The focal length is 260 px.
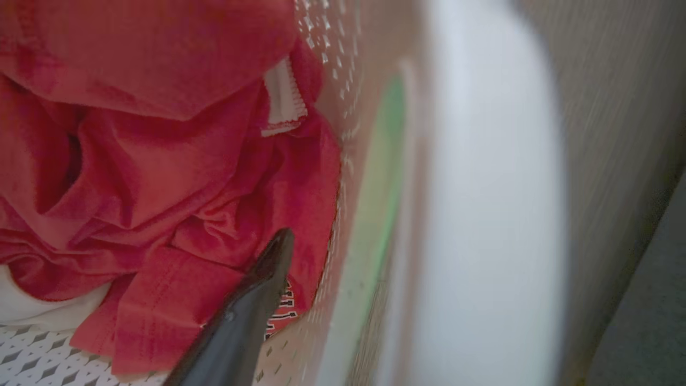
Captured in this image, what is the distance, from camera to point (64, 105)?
0.116m

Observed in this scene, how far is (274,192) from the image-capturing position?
133 mm

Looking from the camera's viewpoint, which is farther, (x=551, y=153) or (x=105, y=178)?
(x=551, y=153)

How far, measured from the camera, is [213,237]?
0.137 meters

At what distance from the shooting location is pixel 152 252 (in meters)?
0.135

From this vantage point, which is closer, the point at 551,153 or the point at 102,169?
the point at 102,169

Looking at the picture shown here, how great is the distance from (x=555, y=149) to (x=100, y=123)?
243 millimetres

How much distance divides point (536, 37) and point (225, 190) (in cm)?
18.9

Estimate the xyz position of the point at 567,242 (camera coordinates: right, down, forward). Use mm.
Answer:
(143, 32, 164)

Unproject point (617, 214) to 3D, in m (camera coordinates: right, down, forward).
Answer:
(0.171, 0.014, 0.158)

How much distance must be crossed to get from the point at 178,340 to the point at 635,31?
0.997 feet

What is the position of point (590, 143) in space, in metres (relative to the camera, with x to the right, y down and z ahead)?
(0.148, -0.029, 0.153)

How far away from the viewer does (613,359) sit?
0.145m

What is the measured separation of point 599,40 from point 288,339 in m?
0.244

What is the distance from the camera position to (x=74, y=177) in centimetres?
12.2

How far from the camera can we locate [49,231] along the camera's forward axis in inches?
4.37

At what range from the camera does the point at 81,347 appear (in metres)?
0.130

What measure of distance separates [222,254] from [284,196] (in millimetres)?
45

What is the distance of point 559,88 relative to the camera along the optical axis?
0.493 ft

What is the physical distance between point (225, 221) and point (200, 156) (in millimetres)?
36
